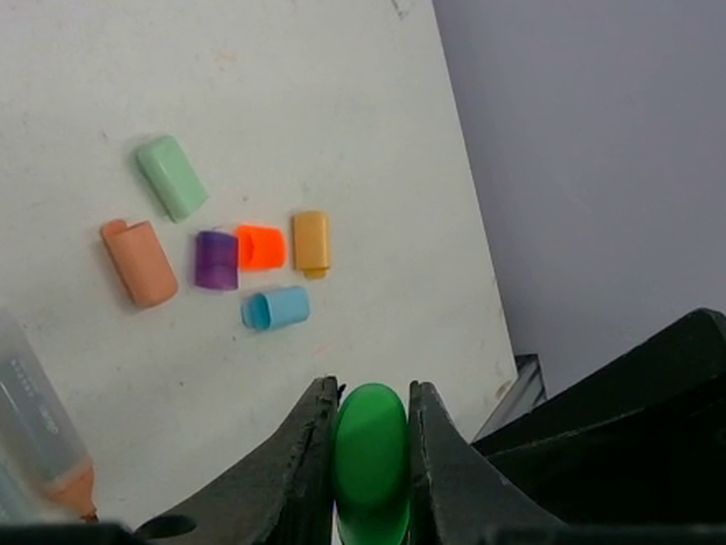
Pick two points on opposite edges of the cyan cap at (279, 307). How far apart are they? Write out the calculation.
True size ≈ 4.2 cm
Endpoints: (243, 315), (308, 302)
Size in pixels = √((308 − 243)² + (315 − 302)²) = 66 px
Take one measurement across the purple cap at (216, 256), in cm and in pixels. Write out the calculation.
True size ≈ 3.2 cm
Endpoints: (216, 231), (216, 288)
Size in pixels = 288 − 231 = 57 px
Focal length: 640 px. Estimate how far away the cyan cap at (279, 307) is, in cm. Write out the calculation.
Distance = focal length × true size ÷ size in pixels = 640 × 4.2 ÷ 66 = 40.7 cm
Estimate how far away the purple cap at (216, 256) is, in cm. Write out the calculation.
Distance = focal length × true size ÷ size in pixels = 640 × 3.2 ÷ 57 = 35.9 cm
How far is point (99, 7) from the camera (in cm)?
32.6
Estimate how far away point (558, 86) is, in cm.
70.7
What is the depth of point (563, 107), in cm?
71.1
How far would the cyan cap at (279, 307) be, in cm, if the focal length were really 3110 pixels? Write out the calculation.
Distance = focal length × true size ÷ size in pixels = 3110 × 4.2 ÷ 66 = 197.9 cm
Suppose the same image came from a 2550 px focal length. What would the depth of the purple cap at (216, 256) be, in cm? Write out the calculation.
Distance = focal length × true size ÷ size in pixels = 2550 × 3.2 ÷ 57 = 143.2 cm
